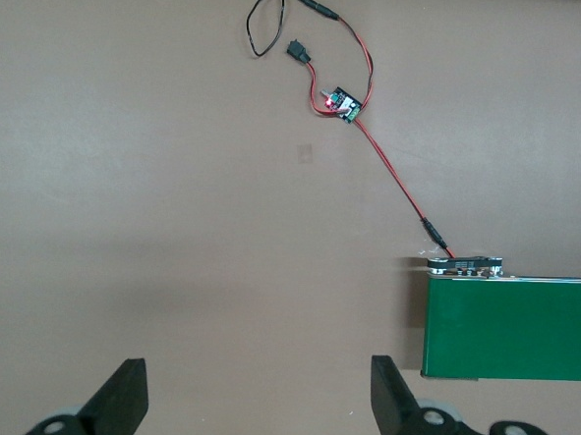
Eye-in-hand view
The spot at pixel x=239, y=27 lies at roughly 58.2 centimeters from the camera.
From where the picture was taken, the spot at pixel x=100, y=33 is about 57.9 centimeters away.
The distance between the lens and the spot at pixel x=107, y=163 is 59.6 centimeters.
The z-distance from the camera to the spot at pixel x=59, y=149 is 59.3 centimeters.
The spot at pixel x=244, y=377 appears at a camera distance of 62.7 centimeters.
The spot at pixel x=77, y=290 is at a depth of 61.1 centimeters.
In this image, the depth of the spot at pixel x=292, y=84 is roughly 59.0 centimeters.
